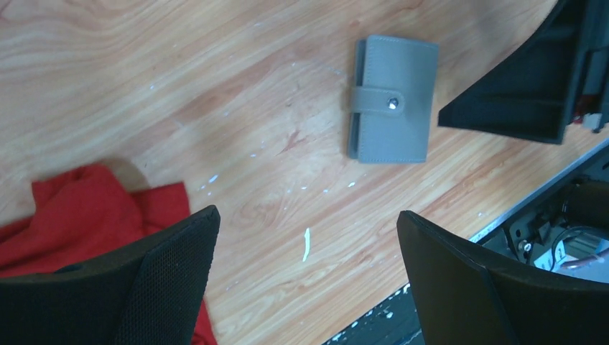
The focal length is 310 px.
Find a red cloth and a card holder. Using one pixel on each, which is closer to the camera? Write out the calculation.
Red cloth: pixel (92, 218), depth ≈ 21.4 cm
Card holder: pixel (396, 61), depth ≈ 25.4 cm
Compare the depths: 21.4 < 25.4
Closer: red cloth
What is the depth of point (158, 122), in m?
0.238
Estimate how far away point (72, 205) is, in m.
0.206
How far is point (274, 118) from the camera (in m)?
0.261
